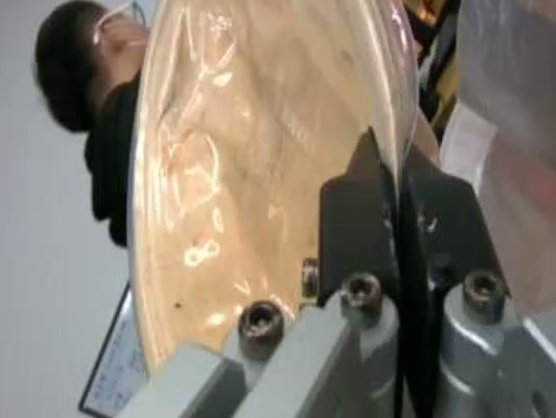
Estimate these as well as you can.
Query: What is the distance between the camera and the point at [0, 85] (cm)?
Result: The camera sees the point at [0, 85] at a depth of 297 cm.
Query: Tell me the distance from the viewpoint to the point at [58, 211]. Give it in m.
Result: Looking through the camera, the point at [58, 211] is about 2.73 m away.
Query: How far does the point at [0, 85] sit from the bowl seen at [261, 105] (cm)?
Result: The distance separating the bowl seen at [261, 105] and the point at [0, 85] is roughly 319 cm.
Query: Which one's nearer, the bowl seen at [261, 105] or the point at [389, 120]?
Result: Of the bowl seen at [261, 105] and the point at [389, 120], the camera is closer to the point at [389, 120].
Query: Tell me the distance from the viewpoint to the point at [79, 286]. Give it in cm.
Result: From where the picture was taken, the point at [79, 286] is about 260 cm away.
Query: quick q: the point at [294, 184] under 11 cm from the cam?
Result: no
